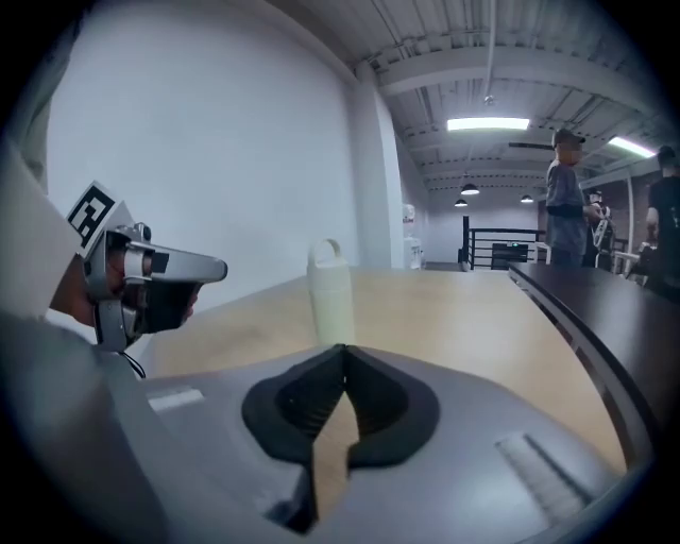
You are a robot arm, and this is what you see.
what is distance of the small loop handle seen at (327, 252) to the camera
Approx. 41.2 in
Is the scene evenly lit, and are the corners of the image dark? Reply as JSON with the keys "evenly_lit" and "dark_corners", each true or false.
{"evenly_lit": false, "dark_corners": true}
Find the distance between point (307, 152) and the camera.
Approx. 32.5 in
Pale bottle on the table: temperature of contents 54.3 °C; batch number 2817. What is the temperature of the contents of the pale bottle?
The contents of the pale bottle are at 54.3 °C.
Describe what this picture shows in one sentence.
A fisheye view over a gripper's dark jaws shows a pale bottle with a loop handle on a wooden table, with another handheld device on the left and people standing in the room behind.
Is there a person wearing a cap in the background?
Yes, a person in a cap is standing in the background on the right.
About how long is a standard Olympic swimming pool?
50 metres
